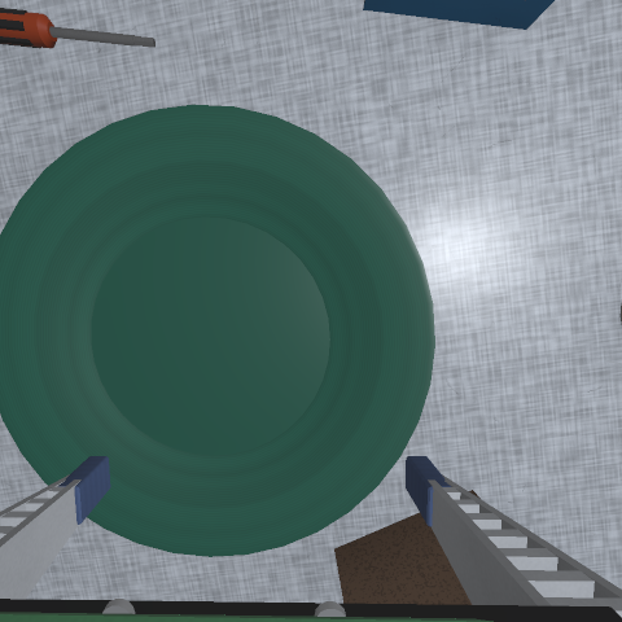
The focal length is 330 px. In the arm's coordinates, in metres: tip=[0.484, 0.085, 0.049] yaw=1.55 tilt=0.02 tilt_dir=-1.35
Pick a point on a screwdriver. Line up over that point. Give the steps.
Screwdriver: at (25, 29)
Where the gripper would land: (267, 398)
Offset right in the picture ≈ -0.117 m
Offset up in the picture ≈ 0.194 m
Picture right, in the arm's axes = (cos(yaw), sin(yaw)) = (cos(1.55), sin(1.55)) = (0.021, 1.000)
Picture up, in the arm's axes = (-sin(yaw), cos(yaw)) = (-1.000, 0.021)
Move = offset right × picture right + offset up × picture up = -0.117 × (0.021, 1.000) + 0.194 × (-1.000, 0.021) = (-0.196, -0.113) m
New position = tip + move = (0.484, 0.085) + (-0.196, -0.113) = (0.288, -0.028) m
Length of the move = √((-0.196)² + (-0.113)²) = 0.226 m
Already lined up (within 0.02 m)? 0.226 ≥ 0.02, so no
